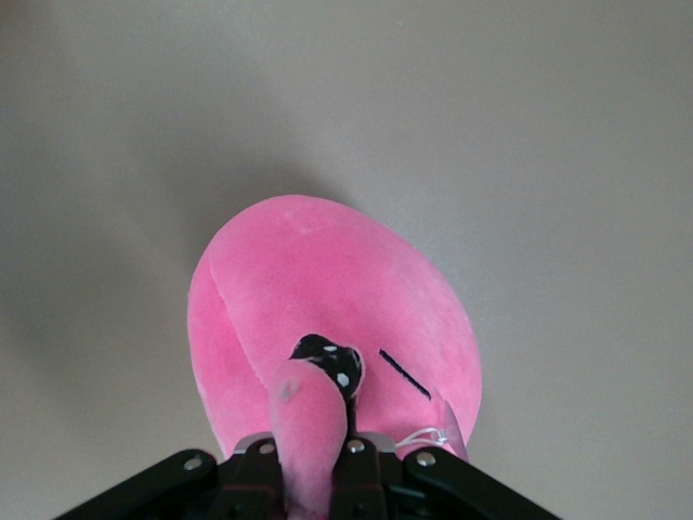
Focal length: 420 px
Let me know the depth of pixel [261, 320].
About 23.8 centimeters.
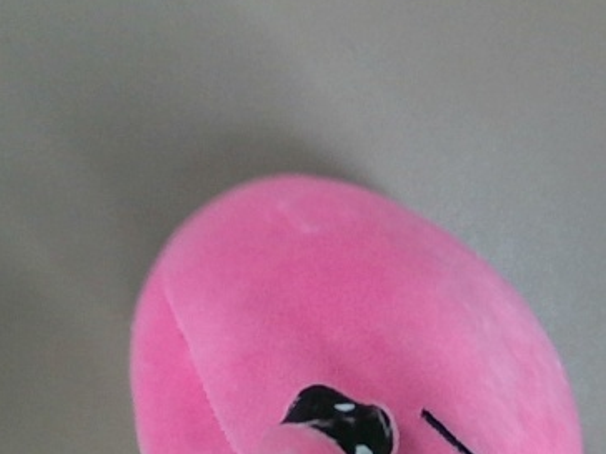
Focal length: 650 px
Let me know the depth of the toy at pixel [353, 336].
About 20.6 centimeters.
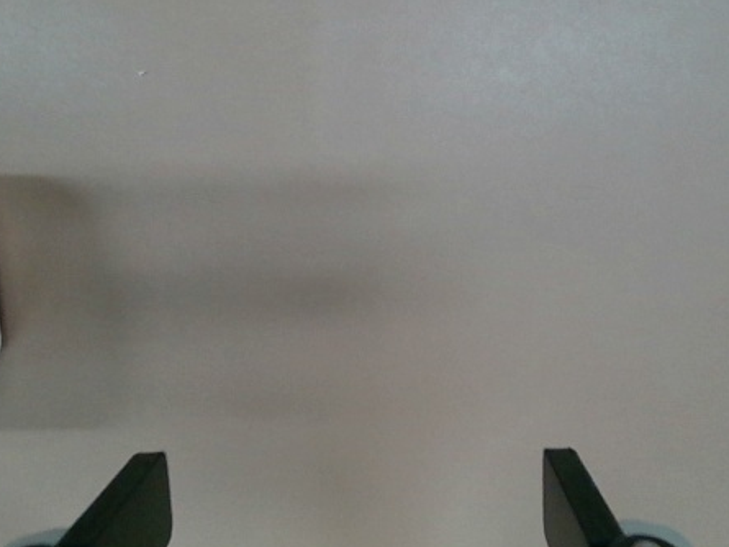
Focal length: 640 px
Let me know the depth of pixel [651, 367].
About 60.1 centimeters.
